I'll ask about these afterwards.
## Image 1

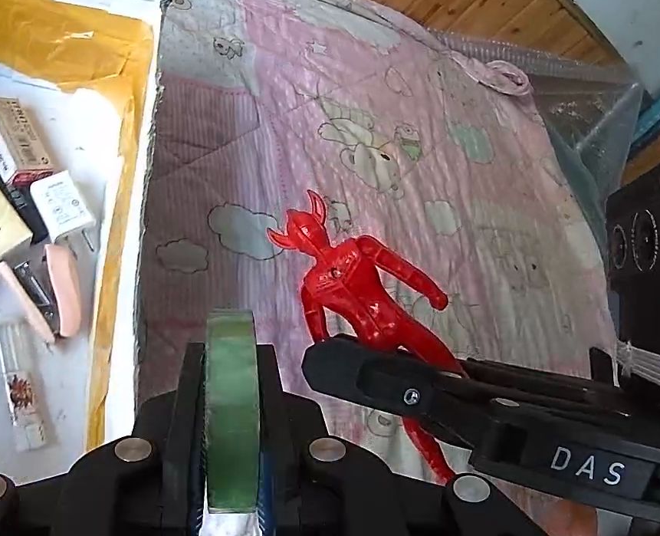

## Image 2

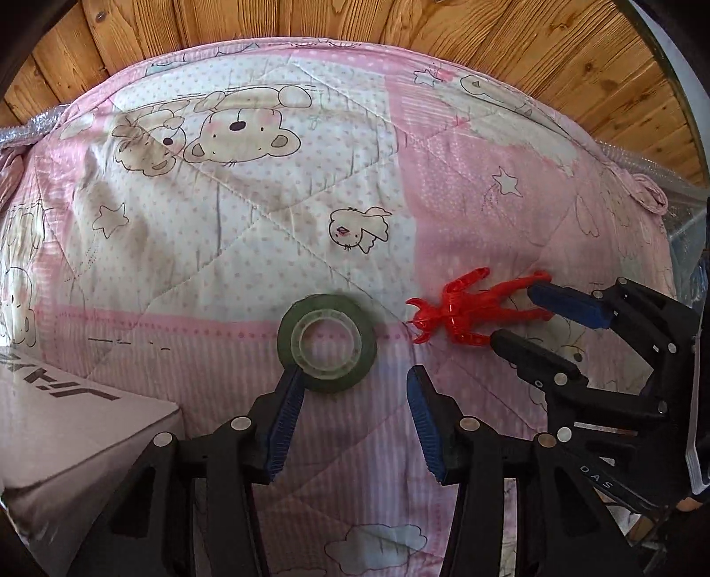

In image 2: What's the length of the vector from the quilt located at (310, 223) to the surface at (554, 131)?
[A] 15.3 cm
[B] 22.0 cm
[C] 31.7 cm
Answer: C
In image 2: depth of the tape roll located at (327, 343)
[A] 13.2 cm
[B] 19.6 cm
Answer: A
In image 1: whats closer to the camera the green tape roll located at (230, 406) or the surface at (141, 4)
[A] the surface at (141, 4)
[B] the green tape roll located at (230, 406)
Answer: B
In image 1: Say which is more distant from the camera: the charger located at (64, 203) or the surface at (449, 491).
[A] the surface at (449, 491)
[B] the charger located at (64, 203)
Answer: B
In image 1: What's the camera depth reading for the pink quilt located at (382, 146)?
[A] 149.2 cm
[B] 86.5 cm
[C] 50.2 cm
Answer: C
